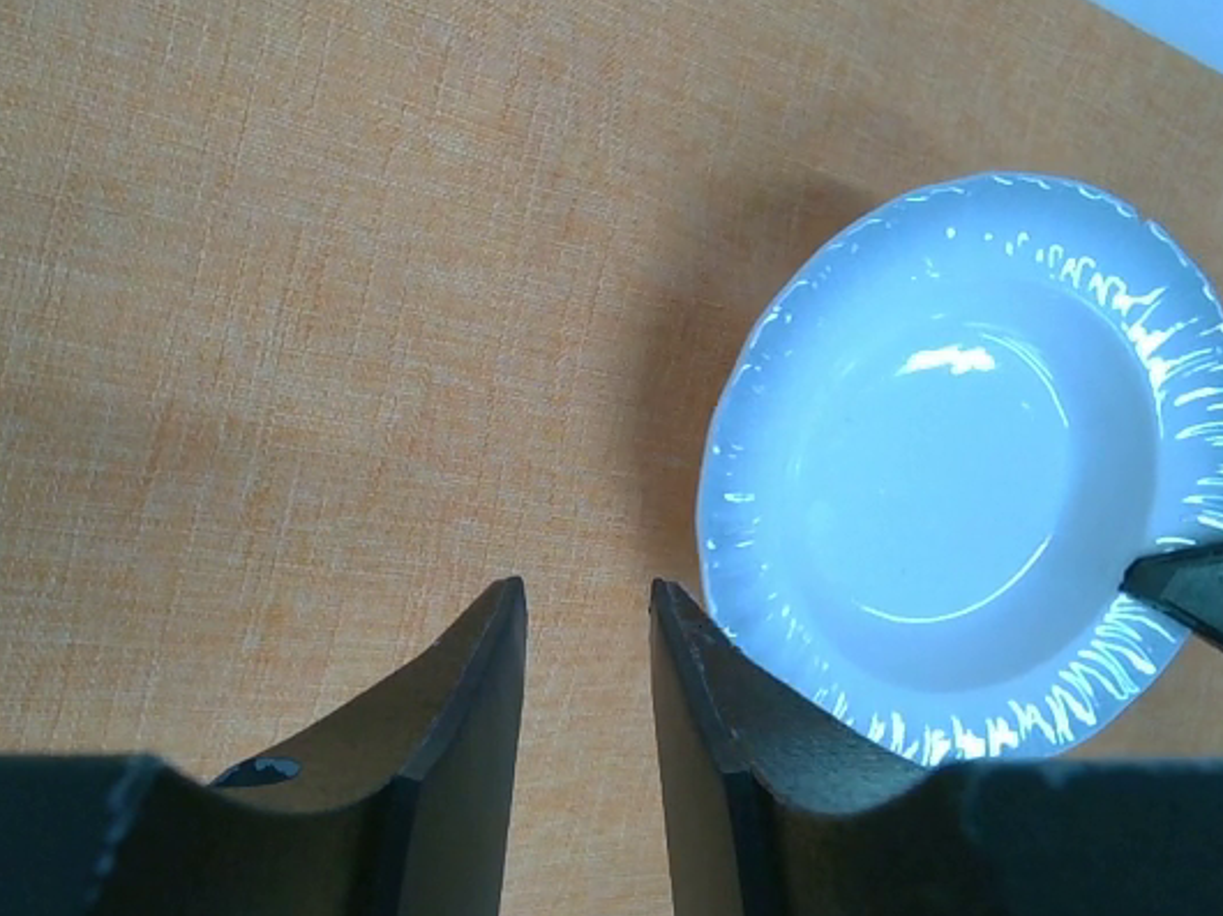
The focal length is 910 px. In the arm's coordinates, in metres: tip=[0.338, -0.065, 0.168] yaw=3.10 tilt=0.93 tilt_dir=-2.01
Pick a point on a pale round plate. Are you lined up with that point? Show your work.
Pale round plate: pixel (986, 404)
Spot straight below the gripper: (379, 529)
Gap right in the picture ≈ 0.214 m
Gap up in the picture ≈ 0.039 m
Picture right, in the arm's axes = (cos(yaw), sin(yaw)) = (cos(3.10), sin(3.10)) = (-0.999, 0.042)
Picture up, in the arm's axes = (-sin(yaw), cos(yaw)) = (-0.042, -0.999)
Move = gap right · picture right + gap up · picture up = 0.214 · (-0.999, 0.042) + 0.039 · (-0.042, -0.999) = (-0.215, -0.030) m
New position = tip + move = (0.338, -0.065) + (-0.215, -0.030) = (0.123, -0.095) m
Length of the move = √((-0.215)² + (-0.030)²) = 0.217 m
Lined up (within 0.02 m)? 0.217 ≥ 0.02, so no
